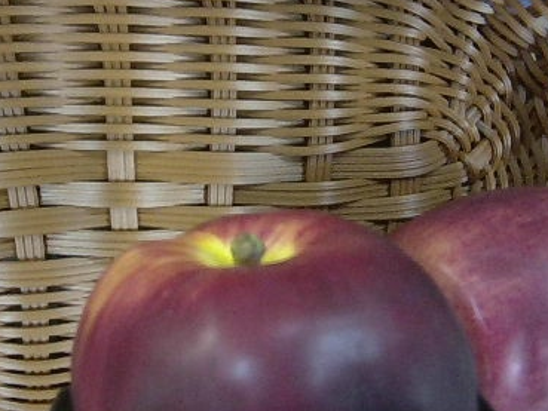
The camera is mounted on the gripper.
how far past the point at column 317, row 379 is the point at column 48, row 184, depth-wise
Use a full sentence. -> The depth gap between the point at column 317, row 379 and the farther point at column 48, row 184 is 0.098 meters.
how far past the point at column 343, row 353 is the point at column 80, row 238, depth-wise
Use a full sentence. -> The depth gap between the point at column 343, row 353 and the farther point at column 80, row 238 is 0.102 meters.
how far past the point at column 224, row 223 is the point at column 431, row 252, depth-wise
Use a full sentence. -> The depth gap between the point at column 224, row 223 and the farther point at column 431, row 252 is 0.055 meters.
camera to the point at column 193, row 15 distance pls
Use a full sentence. -> From the lens, the point at column 193, row 15 is about 0.215 meters away.
Tell me how far it is between the point at column 80, row 238 and the point at column 224, row 223. Use a full sentence. -> A straight line from the point at column 80, row 238 to the point at column 224, row 223 would be 0.081 meters long.
How far are the point at column 193, row 15 and the point at column 48, row 184 from each other? Use a full sentence. -> The estimated distance from the point at column 48, row 184 to the point at column 193, row 15 is 0.072 meters.
